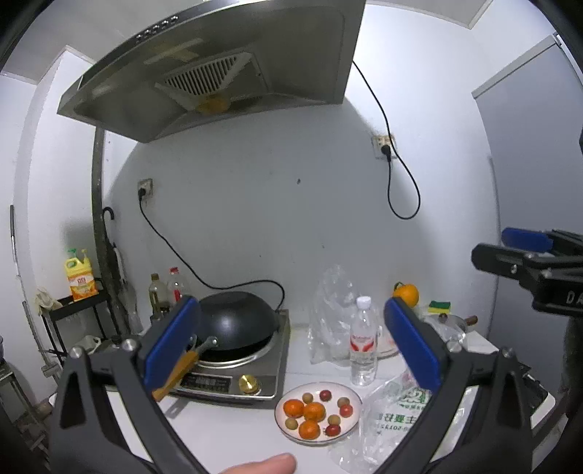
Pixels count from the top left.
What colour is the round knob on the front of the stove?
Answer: The knob is gold.
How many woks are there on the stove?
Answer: Just one wok.
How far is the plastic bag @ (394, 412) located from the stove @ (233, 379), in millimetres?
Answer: 356 millimetres
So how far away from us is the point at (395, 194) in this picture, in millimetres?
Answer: 735 millimetres
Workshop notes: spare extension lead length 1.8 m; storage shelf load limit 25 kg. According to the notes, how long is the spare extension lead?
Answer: The spare extension lead is 1.8 m long.
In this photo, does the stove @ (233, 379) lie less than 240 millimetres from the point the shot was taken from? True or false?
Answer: false
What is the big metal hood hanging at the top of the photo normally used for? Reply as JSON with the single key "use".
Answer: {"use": "drawing away smoke, steam and cooking smells"}
